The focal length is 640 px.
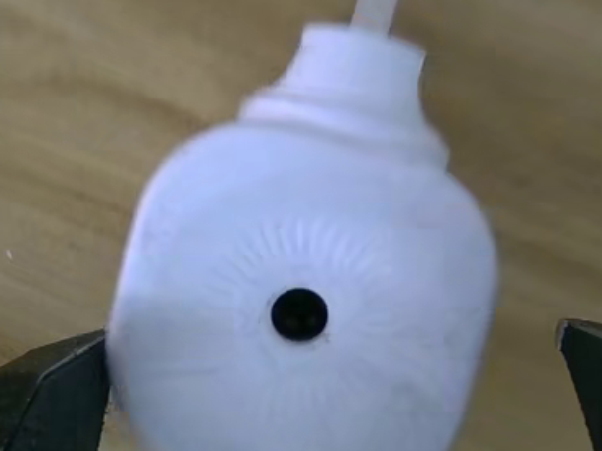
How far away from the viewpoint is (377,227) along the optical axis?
8.4cm

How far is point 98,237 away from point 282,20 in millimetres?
53

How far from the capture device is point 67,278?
0.407 ft

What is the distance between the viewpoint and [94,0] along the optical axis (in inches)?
4.68

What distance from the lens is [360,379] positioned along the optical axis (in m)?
0.087

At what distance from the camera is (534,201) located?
120mm

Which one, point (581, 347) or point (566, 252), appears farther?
point (566, 252)

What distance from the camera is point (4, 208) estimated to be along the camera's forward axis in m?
0.123

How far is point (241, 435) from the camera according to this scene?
3.43 inches

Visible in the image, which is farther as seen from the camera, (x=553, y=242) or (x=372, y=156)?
(x=553, y=242)

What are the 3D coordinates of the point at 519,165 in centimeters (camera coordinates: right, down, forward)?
(4.0, -1.1, 11.9)

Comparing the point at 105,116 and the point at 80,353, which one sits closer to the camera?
the point at 80,353

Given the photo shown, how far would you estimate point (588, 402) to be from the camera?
9.5 centimetres

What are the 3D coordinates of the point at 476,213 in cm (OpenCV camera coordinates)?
(2.4, -0.2, 9.0)

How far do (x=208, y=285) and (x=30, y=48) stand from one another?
0.066 metres

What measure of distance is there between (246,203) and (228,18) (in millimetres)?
49

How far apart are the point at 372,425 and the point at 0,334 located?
8.0cm

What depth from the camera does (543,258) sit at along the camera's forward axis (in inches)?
4.74

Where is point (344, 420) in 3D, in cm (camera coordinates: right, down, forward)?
(0.6, 2.7, 8.7)
